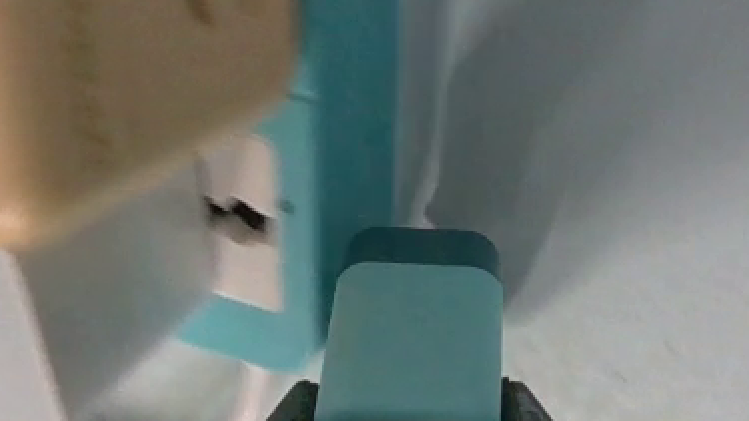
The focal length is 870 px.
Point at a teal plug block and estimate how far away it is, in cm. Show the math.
Position in the image: (409, 393)
Edge pixels: (319, 400), (500, 408)
Apparent size = sqrt((500 - 319)**2 + (408 - 400)**2) = 181 px
Real size ~ 2.5 cm
Distance from the camera = focal length * real size / apparent size = 870 * 2.5 / 181 = 12.0 cm
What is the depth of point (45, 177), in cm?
8.4
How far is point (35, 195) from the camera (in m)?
0.084
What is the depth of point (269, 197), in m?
0.146
